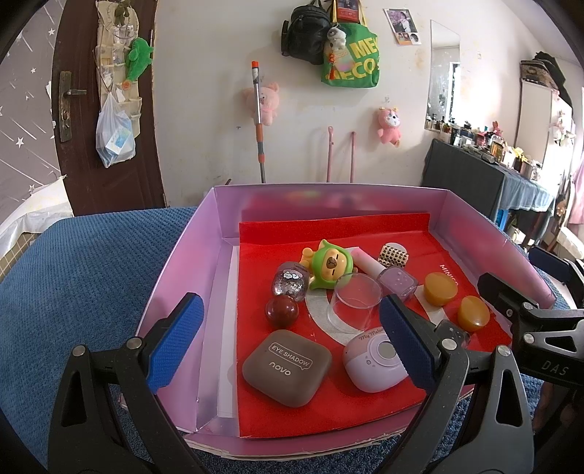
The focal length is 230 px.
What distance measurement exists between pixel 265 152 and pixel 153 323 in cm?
127.0

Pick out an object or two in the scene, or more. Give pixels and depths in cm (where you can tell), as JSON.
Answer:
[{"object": "dark red ball", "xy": [282, 311], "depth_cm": 15.9}, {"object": "clear cup", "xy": [353, 303]}, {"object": "green bear toy", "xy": [330, 264], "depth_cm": 18.8}, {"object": "lilac round compact", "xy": [372, 363], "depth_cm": 11.7}, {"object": "dark door", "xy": [79, 158]}, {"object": "pink box", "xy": [183, 263], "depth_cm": 14.8}]

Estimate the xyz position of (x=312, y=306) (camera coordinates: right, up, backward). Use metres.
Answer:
(0.019, -0.064, -0.187)

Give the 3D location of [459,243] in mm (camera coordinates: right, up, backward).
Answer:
(227, -14, -240)

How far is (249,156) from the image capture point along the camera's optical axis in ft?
4.160

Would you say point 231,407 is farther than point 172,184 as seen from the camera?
No

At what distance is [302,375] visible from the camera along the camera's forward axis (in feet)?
0.378

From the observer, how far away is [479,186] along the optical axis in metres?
0.891

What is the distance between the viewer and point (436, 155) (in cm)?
123.0

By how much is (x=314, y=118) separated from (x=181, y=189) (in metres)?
0.935

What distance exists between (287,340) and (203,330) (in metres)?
0.069

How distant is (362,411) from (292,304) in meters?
0.096

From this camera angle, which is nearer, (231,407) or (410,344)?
(410,344)

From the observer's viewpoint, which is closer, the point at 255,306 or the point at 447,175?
the point at 255,306

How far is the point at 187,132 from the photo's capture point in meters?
1.141

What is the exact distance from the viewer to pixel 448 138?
45.95 inches

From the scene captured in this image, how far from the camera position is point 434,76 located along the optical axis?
102.0cm

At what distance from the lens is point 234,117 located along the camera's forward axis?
1128mm
